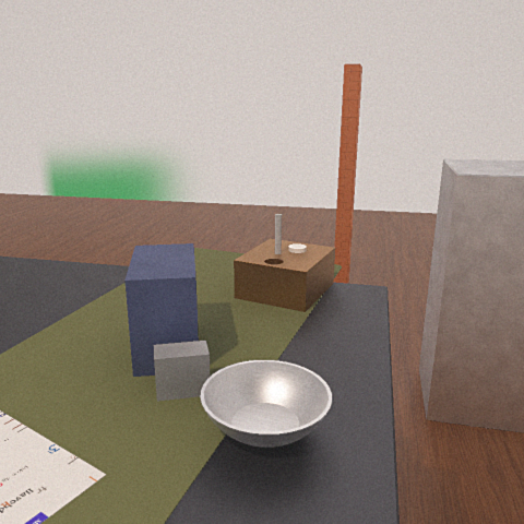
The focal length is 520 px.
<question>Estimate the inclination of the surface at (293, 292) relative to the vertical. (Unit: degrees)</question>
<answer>0</answer>
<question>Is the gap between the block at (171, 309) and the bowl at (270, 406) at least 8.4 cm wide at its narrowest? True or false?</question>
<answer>False</answer>
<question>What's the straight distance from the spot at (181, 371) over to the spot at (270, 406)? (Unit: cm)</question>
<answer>8.9</answer>
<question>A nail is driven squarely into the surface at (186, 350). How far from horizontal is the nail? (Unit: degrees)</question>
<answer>89</answer>
